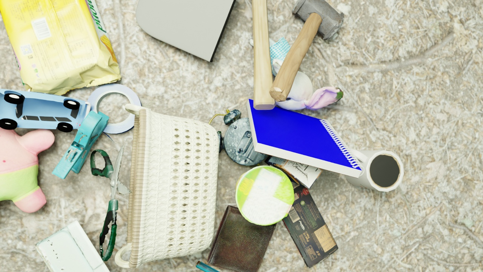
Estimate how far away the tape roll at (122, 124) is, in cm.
62.8
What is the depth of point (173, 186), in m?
0.493
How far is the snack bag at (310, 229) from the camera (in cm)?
67.9
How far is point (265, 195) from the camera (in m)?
0.571
